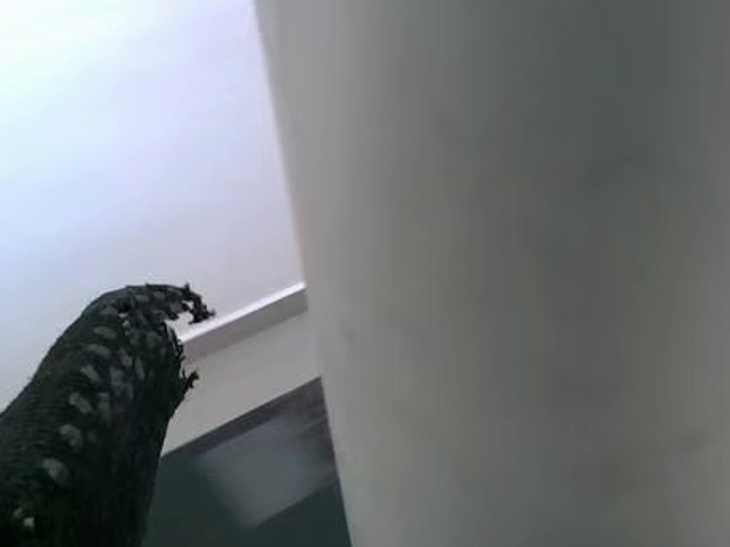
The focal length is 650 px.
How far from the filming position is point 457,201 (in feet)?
0.135

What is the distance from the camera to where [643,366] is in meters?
0.048

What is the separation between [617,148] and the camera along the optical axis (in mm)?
40

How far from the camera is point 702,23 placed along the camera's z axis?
3.9 centimetres

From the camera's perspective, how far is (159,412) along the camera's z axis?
0.254 ft

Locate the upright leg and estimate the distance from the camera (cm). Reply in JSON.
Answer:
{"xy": [547, 256], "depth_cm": 4.3}

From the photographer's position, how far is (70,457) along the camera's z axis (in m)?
0.061

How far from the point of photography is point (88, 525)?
2.38 inches

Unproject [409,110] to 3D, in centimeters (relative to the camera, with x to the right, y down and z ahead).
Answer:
(0.3, -1.0, 3.9)

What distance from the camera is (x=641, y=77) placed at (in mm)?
39

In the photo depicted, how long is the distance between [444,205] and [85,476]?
0.046m

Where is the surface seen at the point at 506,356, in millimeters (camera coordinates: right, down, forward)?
(10, 6, 46)

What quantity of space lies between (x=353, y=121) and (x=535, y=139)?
0.037 feet
